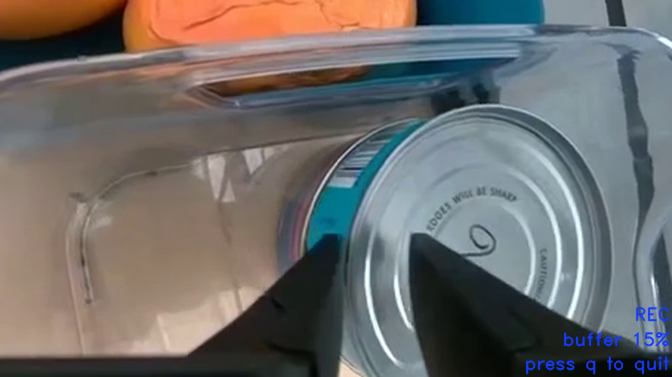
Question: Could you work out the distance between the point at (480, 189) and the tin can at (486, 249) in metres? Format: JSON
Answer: {"estimate_m": 0.015}

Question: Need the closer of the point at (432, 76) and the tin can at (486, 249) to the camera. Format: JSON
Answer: {"estimate": "tin can at (486, 249)"}

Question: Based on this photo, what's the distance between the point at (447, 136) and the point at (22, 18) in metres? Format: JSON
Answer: {"estimate_m": 0.110}

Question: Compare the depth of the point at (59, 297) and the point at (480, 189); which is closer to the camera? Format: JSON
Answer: {"estimate": "point at (480, 189)"}

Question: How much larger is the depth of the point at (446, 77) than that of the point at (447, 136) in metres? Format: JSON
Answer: {"estimate_m": 0.039}

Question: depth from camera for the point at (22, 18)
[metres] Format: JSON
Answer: {"estimate_m": 0.119}

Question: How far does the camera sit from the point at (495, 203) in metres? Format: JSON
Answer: {"estimate_m": 0.118}

